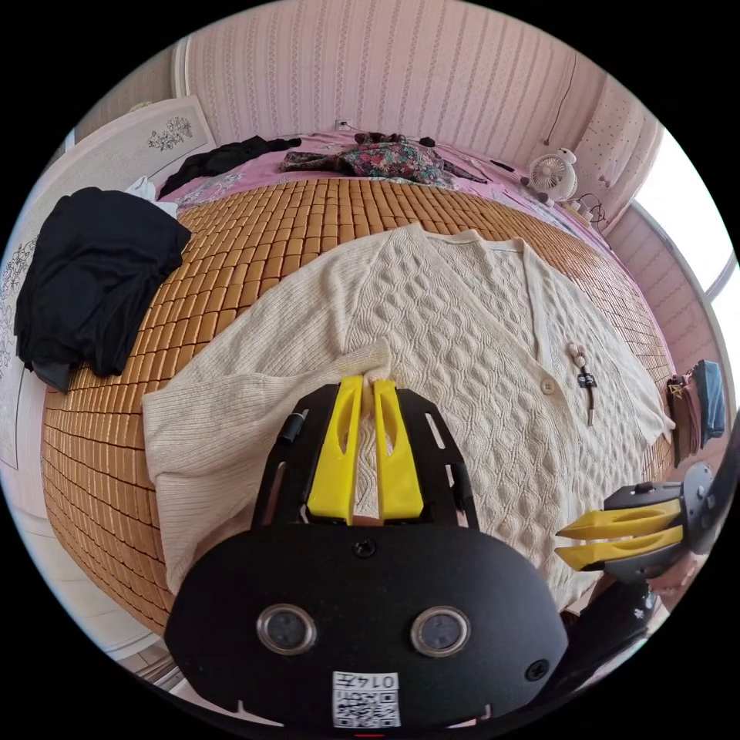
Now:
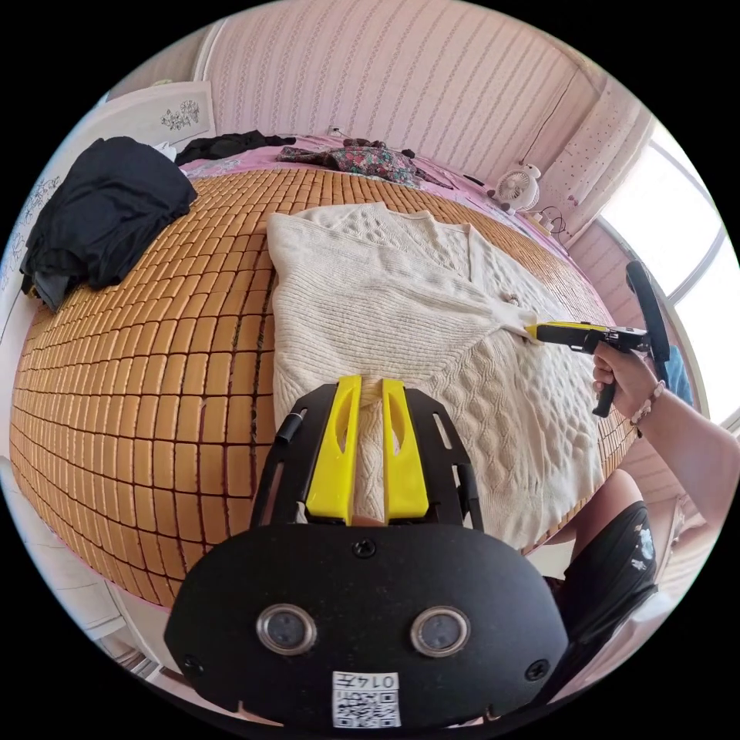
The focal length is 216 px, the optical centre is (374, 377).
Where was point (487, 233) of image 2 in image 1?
[537, 242]
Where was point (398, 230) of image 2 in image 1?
[444, 268]
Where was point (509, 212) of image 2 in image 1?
[548, 203]
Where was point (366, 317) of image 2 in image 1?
hidden
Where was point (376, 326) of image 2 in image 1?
hidden
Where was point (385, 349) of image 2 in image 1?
hidden
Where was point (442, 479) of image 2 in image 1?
on the gripper
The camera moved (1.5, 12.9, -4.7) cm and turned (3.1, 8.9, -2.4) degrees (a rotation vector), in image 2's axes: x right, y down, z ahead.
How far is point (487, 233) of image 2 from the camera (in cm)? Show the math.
Match in image 1: (537, 242)
Lens distortion: too large to triangulate
Depth by eye: about 48.0 cm
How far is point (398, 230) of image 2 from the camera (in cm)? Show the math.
Match in image 1: (444, 268)
Lens distortion: too large to triangulate
Depth by eye: about 32.4 cm
